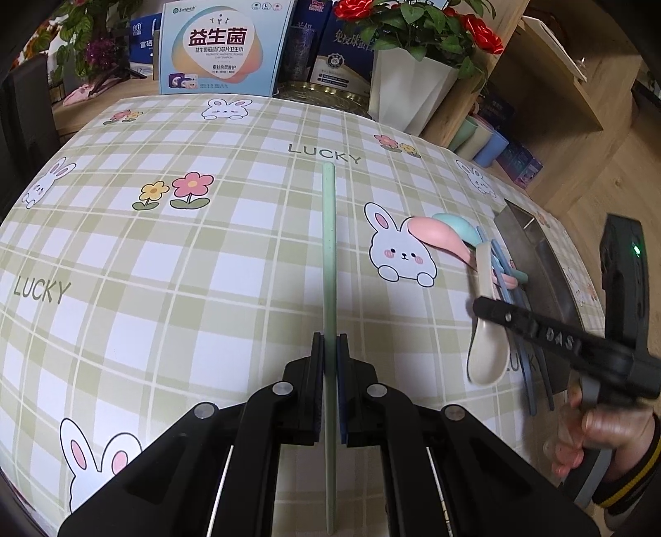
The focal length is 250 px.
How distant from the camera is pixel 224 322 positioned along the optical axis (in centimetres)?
15.0

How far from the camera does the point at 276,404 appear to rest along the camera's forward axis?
71 millimetres

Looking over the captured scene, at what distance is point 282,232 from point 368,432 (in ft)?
0.548

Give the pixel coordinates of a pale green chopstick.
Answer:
(329, 247)

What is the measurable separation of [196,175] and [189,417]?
0.226 m

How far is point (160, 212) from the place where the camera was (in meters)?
0.180

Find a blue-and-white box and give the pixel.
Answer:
(223, 45)

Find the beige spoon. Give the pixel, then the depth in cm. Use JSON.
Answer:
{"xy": [488, 351], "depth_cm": 17.9}

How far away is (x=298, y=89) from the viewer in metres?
0.477

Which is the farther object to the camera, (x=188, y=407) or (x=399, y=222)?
(x=399, y=222)

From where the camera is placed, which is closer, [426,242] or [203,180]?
[203,180]

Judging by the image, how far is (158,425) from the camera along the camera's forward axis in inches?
4.03

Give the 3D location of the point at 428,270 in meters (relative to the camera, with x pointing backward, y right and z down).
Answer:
(-0.226, 0.093, -0.004)

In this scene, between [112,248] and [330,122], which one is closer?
[112,248]

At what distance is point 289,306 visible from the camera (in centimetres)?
17.0

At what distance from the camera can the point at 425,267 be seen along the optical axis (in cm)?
22.6

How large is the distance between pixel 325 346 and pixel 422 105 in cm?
47.6

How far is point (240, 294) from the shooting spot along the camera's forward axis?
0.164 metres

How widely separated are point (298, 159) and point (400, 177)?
13.4 cm

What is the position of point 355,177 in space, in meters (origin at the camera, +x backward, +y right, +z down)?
(-0.276, 0.031, -0.112)
